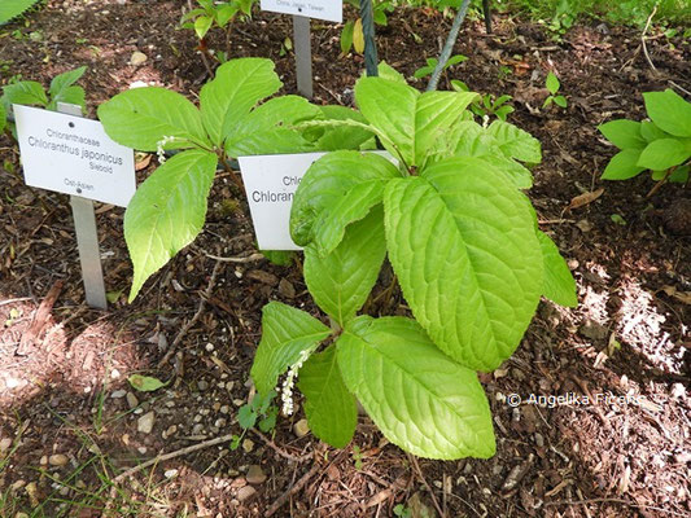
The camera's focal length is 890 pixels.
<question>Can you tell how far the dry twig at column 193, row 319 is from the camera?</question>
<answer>From the viewpoint of this photo, the dry twig at column 193, row 319 is 854 mm away.</answer>
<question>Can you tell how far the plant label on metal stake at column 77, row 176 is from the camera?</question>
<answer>From the viewpoint of this photo, the plant label on metal stake at column 77, row 176 is 794 mm away.</answer>
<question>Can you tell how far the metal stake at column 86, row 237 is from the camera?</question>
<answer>From the viewpoint of this photo, the metal stake at column 86, row 237 is 835 mm away.</answer>
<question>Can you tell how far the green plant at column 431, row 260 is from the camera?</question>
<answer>From the viewpoint of this photo, the green plant at column 431, row 260 is 579 mm away.</answer>
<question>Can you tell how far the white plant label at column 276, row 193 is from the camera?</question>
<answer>From the viewpoint of this photo, the white plant label at column 276, row 193 is 725 mm away.</answer>
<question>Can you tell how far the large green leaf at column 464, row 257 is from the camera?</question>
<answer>From the viewpoint of this photo, the large green leaf at column 464, row 257 is 575 mm away.</answer>
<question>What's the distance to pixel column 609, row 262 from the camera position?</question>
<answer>The z-distance from the camera to pixel column 609, row 262 is 913 mm.</answer>
